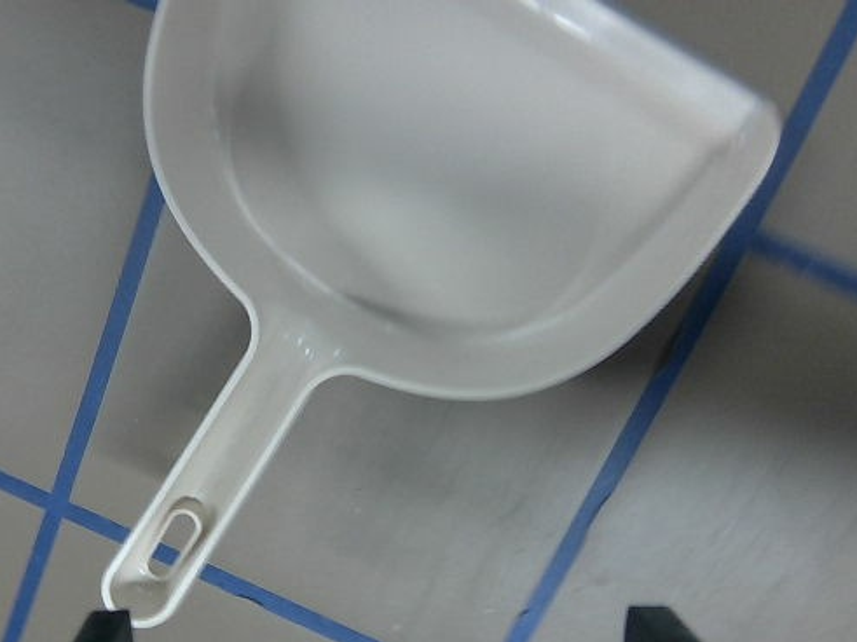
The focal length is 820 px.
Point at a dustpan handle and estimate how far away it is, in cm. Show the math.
Pixel: (206, 487)
Edges: (181, 455), (245, 497)
Size in pixels = sqrt((245 - 181)^2 + (497 - 455)^2) = 77 px
Actual size ≈ 3.2 cm
Depth = focal length * actual size / size in pixels = 820 * 3.2 / 77 = 34.1 cm
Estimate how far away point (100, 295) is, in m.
0.378
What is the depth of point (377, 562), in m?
0.394
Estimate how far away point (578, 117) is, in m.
0.329
